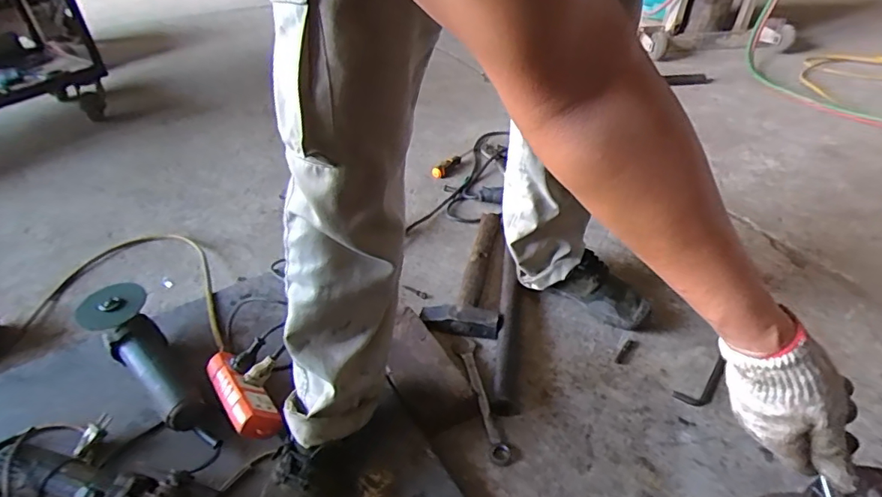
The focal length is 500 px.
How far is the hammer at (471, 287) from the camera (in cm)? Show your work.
Opposite edges: (486, 213), (486, 339)
Physical span across the line of sight: about 24.5 cm
Span in pixels = 339 - 213 = 126 px
Distance from the camera = focal length * physical span / span in pixels = 500 * 24.5 / 126 = 97.2 cm
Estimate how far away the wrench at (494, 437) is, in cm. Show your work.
Opposite edges: (464, 338), (505, 466)
Physical span across the line of sight: about 20.8 cm
Span in pixels = sqrt((505 - 464)^2 + (466 - 338)^2) = 134 px
Distance from the camera = focal length * physical span / span in pixels = 500 * 20.8 / 134 = 77.6 cm
